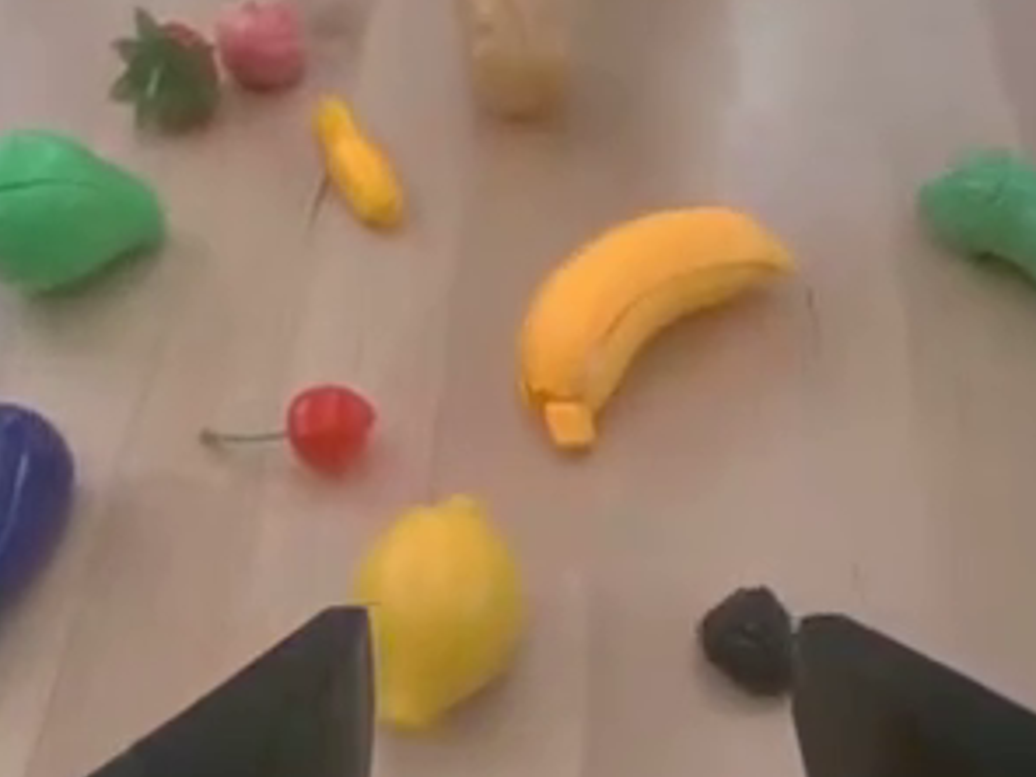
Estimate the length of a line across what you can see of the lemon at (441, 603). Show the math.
Physical span: about 5.0 cm
Edges: (423, 505), (461, 704)
Apparent span = sqrt((461 - 423)^2 + (704 - 505)^2) = 203 px
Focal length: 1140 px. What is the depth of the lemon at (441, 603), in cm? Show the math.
Distance from the camera = focal length * physical span / apparent span = 1140 * 5.0 / 203 = 28.1 cm
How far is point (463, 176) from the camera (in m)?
0.401
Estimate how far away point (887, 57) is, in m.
0.420
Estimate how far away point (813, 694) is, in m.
0.103
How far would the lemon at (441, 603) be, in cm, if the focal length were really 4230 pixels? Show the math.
Distance from the camera = focal length * physical span / apparent span = 4230 * 5.0 / 203 = 104.2 cm
